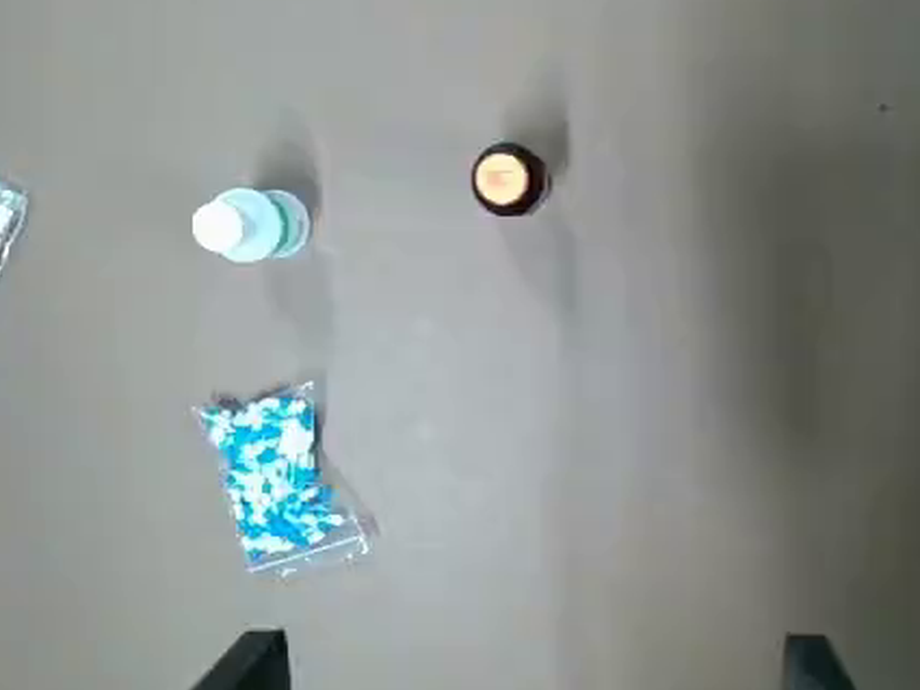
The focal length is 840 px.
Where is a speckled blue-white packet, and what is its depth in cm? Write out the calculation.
Pixel: (295, 524)
Edge pixels: (258, 397), (312, 564)
Apparent size = sqrt((312 - 258)^2 + (564 - 397)^2) = 176 px
Physical size ≈ 13.4 cm
Depth = focal length * physical size / apparent size = 840 * 13.4 / 176 = 64.0 cm
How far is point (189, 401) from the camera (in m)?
0.618
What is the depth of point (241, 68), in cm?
57.1
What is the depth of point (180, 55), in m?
0.570
